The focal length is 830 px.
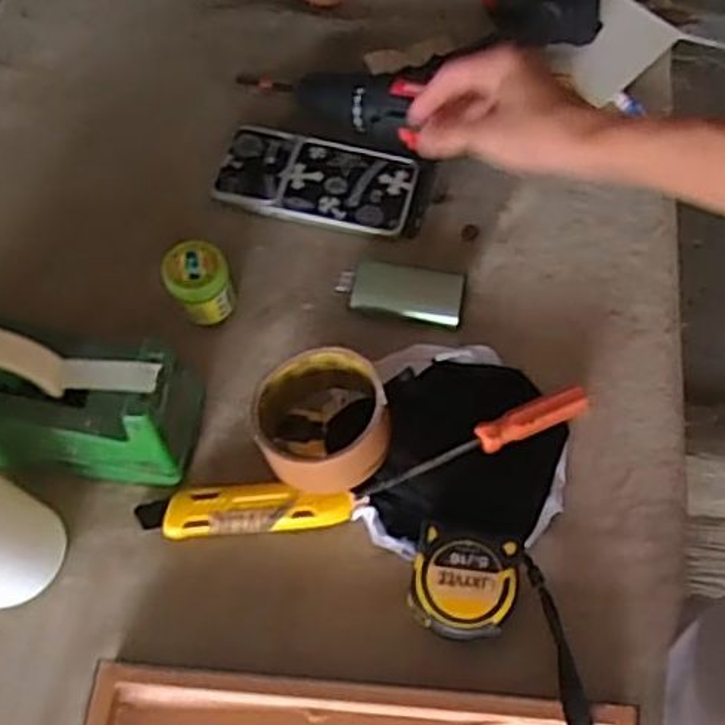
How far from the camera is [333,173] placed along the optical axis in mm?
678

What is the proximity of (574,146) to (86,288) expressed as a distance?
15.09 inches

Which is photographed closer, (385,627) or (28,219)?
(385,627)

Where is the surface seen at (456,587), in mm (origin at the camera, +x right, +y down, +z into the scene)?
(58, 138, 507)

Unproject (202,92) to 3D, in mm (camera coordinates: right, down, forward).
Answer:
(-137, -233, 728)

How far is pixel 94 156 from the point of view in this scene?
70.7 cm

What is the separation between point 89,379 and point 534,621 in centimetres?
31.2

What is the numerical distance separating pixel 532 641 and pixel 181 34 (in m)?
0.596

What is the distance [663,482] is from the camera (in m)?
0.567

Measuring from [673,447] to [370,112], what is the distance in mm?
348

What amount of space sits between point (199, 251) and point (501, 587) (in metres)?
0.307

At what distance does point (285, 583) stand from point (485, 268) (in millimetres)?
279

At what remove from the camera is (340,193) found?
2.191 feet

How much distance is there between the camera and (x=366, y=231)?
2.154ft

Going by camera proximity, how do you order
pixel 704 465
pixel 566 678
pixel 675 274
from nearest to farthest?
pixel 566 678
pixel 675 274
pixel 704 465

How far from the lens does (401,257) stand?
0.650m

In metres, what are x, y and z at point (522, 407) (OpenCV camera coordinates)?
(0.111, 0.031, 0.570)

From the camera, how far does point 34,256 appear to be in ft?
2.154

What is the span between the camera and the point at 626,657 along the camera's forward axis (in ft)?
1.715

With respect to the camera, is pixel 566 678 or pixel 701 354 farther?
pixel 701 354

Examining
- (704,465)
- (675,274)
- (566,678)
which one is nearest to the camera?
(566,678)

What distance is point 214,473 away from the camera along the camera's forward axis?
1.914 ft
